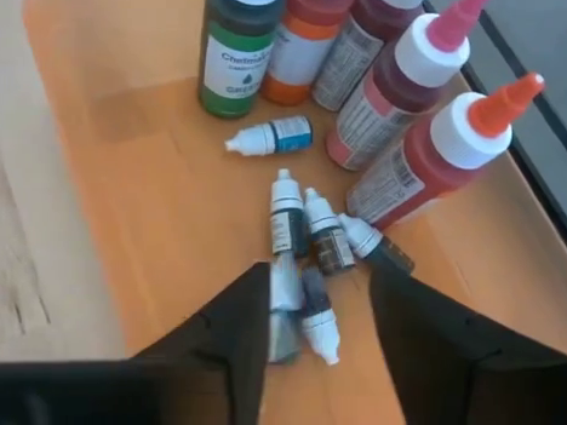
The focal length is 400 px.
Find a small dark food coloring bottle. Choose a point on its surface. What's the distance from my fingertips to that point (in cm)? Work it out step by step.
Where the fingertips would meet: at (321, 277), depth ~ 10.9 cm
Small dark food coloring bottle: at (328, 239), depth ~ 20.3 cm
Ahead = object depth - fingertip depth = 20.3 - 10.9 = 9.4 cm
Right of the fingertips ~ 1.3 cm
Down from the fingertips ~ -0.4 cm
Total distance = sqrt(ahead**2 + right**2 + down**2) = sqrt(9.4**2 + 1.3**2 + (-0.4)**2) = 9.5 cm
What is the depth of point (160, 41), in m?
0.239
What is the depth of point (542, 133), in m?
1.506
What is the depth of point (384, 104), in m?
0.180
